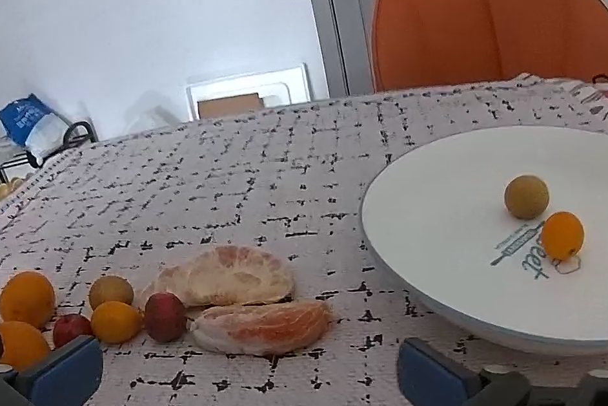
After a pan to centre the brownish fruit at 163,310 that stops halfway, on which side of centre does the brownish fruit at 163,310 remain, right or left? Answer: left
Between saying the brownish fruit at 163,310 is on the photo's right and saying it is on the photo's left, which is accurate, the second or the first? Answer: the second
